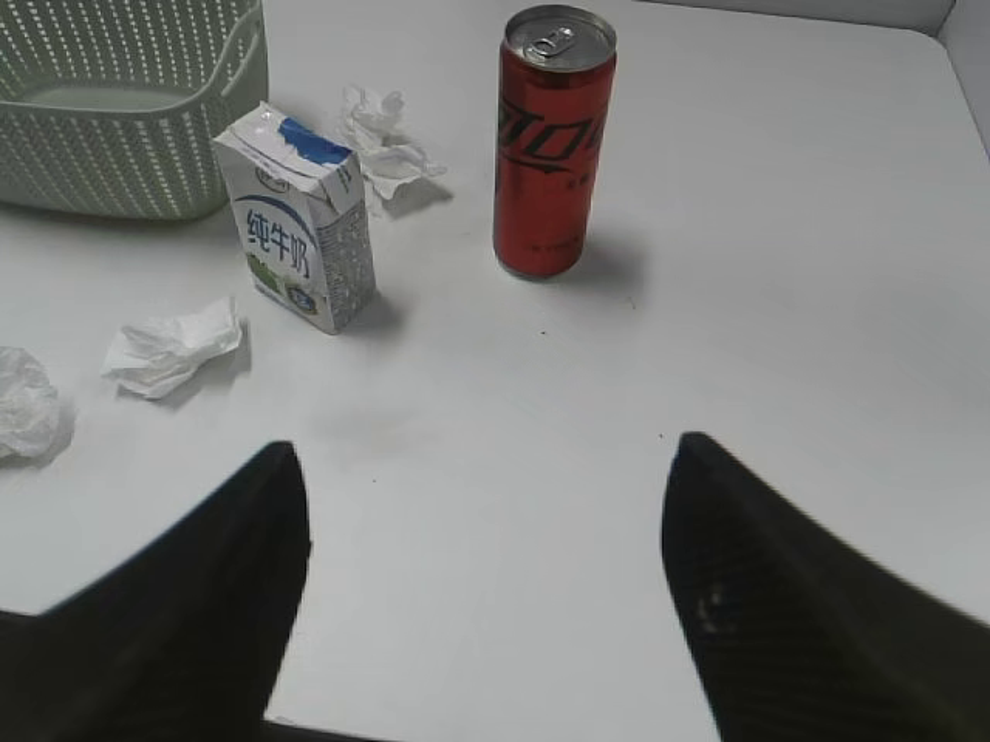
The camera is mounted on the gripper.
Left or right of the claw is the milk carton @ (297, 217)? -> left
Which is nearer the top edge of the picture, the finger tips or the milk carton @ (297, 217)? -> the milk carton @ (297, 217)
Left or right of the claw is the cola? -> right
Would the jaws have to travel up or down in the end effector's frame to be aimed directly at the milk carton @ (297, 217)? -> down
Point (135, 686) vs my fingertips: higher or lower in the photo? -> lower
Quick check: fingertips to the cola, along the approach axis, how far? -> about 11.2 inches
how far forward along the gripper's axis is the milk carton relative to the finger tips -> about 10.4 inches
